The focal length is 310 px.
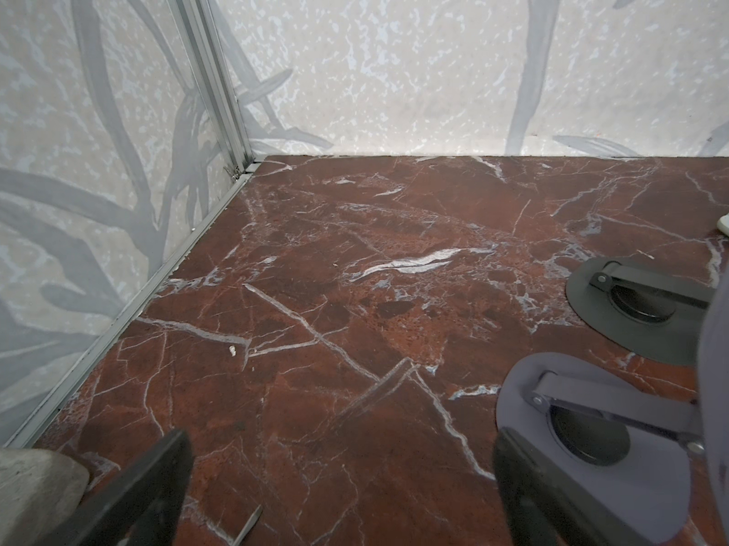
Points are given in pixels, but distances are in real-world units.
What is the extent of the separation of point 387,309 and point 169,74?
0.37m

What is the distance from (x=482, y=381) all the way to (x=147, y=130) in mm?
401

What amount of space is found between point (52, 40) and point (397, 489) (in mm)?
402

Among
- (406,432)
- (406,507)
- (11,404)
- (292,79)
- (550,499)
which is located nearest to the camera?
(550,499)

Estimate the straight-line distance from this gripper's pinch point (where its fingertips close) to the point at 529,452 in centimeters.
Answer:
5.2

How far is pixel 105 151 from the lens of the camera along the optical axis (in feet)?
0.93

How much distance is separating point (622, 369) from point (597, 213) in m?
0.16

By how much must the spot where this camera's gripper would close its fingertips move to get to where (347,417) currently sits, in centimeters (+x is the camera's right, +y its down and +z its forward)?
(-0.3, 2.9, 8.7)

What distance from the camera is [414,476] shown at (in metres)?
0.16

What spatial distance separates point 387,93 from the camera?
396 millimetres

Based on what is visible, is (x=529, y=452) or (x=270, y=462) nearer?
(x=529, y=452)

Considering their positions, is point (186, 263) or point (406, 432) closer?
point (406, 432)

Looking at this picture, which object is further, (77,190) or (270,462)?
(77,190)

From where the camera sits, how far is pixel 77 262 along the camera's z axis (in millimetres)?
265

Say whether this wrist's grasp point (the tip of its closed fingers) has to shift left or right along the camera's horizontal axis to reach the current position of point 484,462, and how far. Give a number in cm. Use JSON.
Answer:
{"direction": "right", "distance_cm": 6.9}

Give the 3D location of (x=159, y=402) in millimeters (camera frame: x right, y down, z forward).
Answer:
(-134, 79, 191)

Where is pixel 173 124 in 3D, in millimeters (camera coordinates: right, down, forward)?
(-235, -170, 358)

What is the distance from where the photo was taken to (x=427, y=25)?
1.137ft

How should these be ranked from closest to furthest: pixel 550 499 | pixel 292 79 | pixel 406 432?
pixel 550 499 < pixel 406 432 < pixel 292 79

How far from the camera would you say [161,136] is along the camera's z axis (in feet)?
1.13

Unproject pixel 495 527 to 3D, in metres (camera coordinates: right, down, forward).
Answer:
(0.059, 0.109, 0.146)

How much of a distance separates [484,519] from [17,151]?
0.39 metres

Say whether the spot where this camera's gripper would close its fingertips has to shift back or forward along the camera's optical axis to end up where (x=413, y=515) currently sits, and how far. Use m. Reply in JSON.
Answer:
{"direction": "forward", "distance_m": 0.055}

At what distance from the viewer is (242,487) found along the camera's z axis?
0.519ft

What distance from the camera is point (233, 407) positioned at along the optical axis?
0.613ft

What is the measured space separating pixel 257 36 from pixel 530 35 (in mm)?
315

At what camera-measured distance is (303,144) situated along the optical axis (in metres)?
0.46
